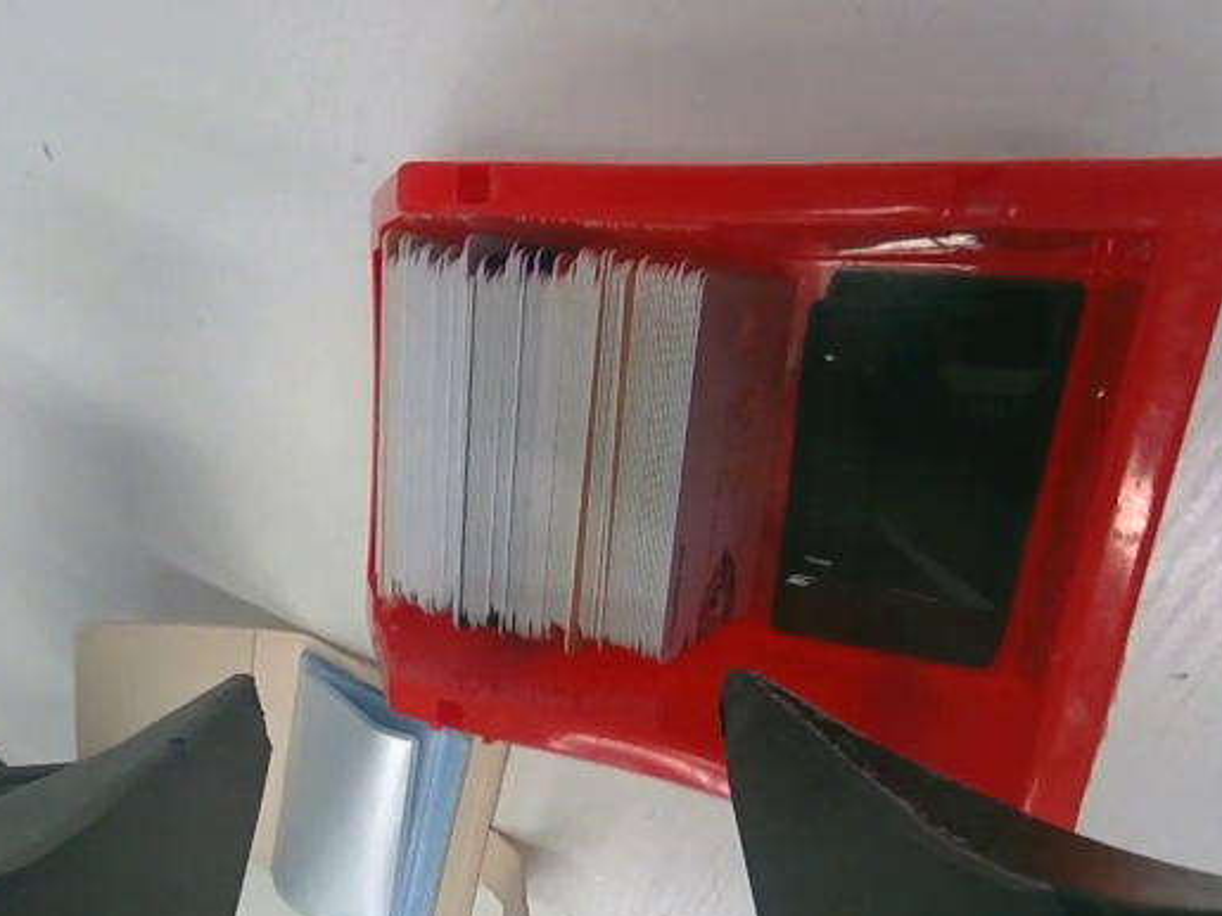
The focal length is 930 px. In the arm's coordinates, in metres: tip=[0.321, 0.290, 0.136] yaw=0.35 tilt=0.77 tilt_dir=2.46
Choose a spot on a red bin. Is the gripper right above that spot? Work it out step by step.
Red bin: at (1142, 454)
Where the gripper would land: (627, 589)
Offset right in the image ≈ 0.090 m
Offset up in the image ≈ 0.034 m
Image right, in the arm's axes = (cos(yaw), sin(yaw)) = (cos(0.35), sin(0.35)) = (0.939, 0.343)
Image up, in the arm's axes = (-sin(yaw), cos(yaw)) = (-0.343, 0.939)
Move = offset right × image right + offset up × image up = 0.090 × (0.939, 0.343) + 0.034 × (-0.343, 0.939) = (0.073, 0.063) m
Target = tip + move = (0.321, 0.290) + (0.073, 0.063) = (0.394, 0.353) m
Distance to move = √(0.073² + 0.063²) = 0.096 m
Lined up (within 0.02 m)? 0.096 ≥ 0.02, so no
